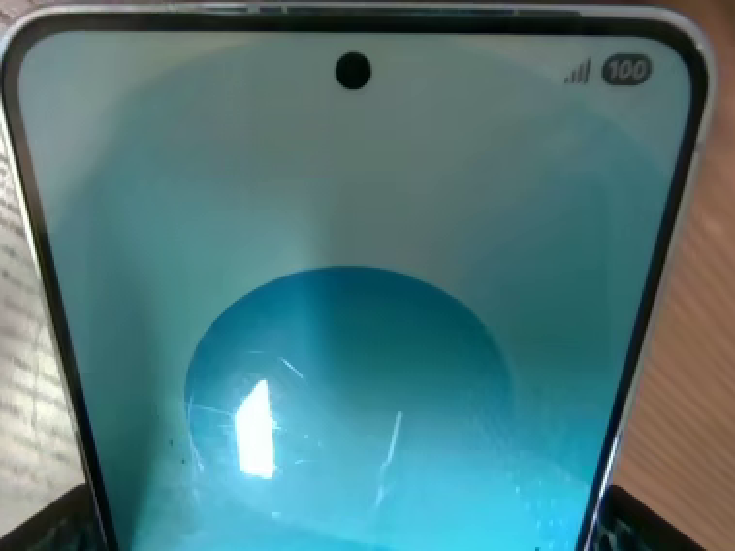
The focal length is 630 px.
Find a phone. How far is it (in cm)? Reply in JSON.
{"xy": [353, 193], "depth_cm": 6.6}
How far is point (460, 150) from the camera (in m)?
0.063
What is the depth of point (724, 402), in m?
0.210
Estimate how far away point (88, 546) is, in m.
0.091
